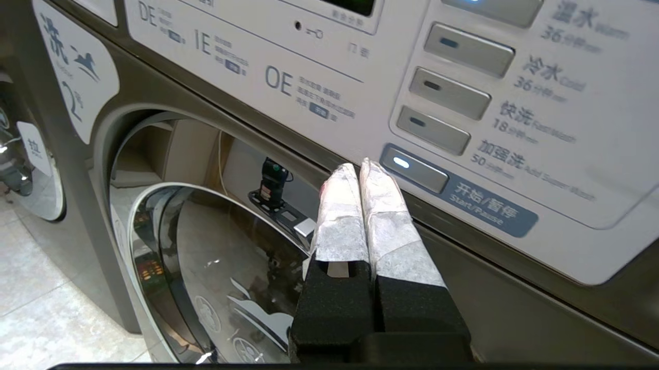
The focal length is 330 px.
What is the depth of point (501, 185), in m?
0.129
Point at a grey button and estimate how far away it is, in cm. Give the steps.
Position in the image: (467, 49)
Opposite edges: (429, 35), (509, 64)
Size in the image = √((509 - 429)² + (64 - 35)²) = 85 px
Real size ≈ 2.9 cm
Depth = focal length · real size / size in the image = 330 · 2.9 / 85 = 11.3 cm
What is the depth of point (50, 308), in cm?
94.6
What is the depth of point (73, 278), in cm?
90.8
